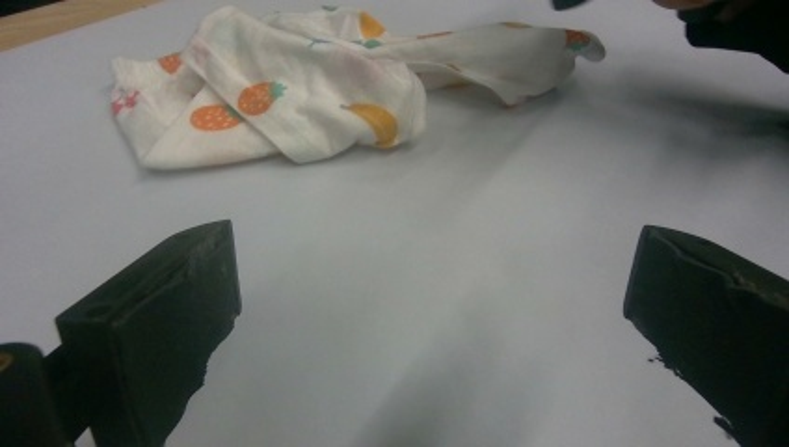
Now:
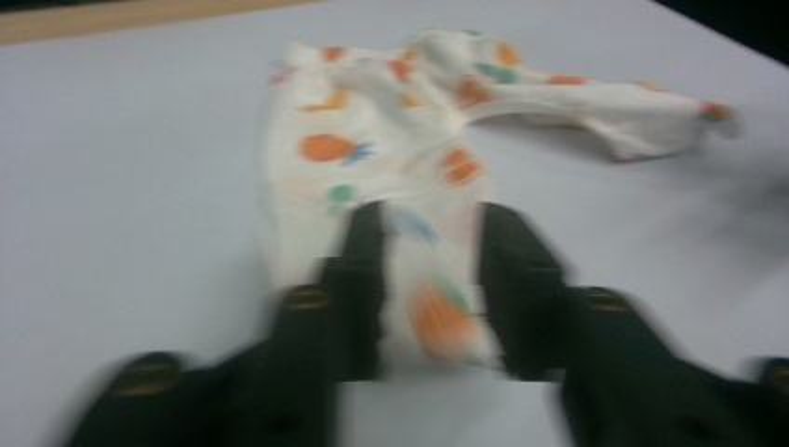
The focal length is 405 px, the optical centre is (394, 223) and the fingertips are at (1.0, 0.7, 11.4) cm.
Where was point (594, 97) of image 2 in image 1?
[462, 48]
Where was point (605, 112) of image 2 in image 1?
[477, 60]
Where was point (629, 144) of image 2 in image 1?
[510, 88]
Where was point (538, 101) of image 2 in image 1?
[414, 62]
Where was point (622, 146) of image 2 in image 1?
[504, 91]
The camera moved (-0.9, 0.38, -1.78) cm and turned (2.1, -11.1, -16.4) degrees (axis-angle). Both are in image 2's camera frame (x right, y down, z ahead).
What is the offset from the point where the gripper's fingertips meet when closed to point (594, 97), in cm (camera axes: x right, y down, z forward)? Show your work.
In image 1: (462, 48)
Lens distortion: small
With the camera's turn undone = (462, 48) rotated by (-2.1, 11.1, 16.4) degrees = (592, 93)
Disparity in y = 93 − 97 = -4 px, too small to triangulate
Depth by eye ≈ 26.8 cm
Right of the camera = (x − centre x) × depth / focal length = (594 − 394) × 26.8 / 405 = 13.2 cm
Down from the camera = (y − centre y) × depth / focal length = (97 − 223) × 26.8 / 405 = -8.3 cm
Offset = (right, down, depth) − fingertips = (13.2, -8.3, 26.8) − (1.0, 0.7, 11.4) = (12.2, -9.0, 15.4) cm
Between the fingers? no
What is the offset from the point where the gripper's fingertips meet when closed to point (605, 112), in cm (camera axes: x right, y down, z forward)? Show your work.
In image 1: (477, 60)
Lens distortion: small
With the camera's turn undone = (477, 60) rotated by (-2.1, 11.1, 16.4) degrees = (605, 109)
Disparity in y = 109 − 112 = -3 px, too small to triangulate
Depth by eye ≈ 26.7 cm
Right of the camera = (x − centre x) × depth / focal length = (605 − 394) × 26.7 / 405 = 13.9 cm
Down from the camera = (y − centre y) × depth / focal length = (112 − 223) × 26.7 / 405 = -7.3 cm
Offset = (right, down, depth) − fingertips = (13.9, -7.3, 26.7) − (1.0, 0.7, 11.4) = (12.9, -8.0, 15.3) cm
Between the fingers? no
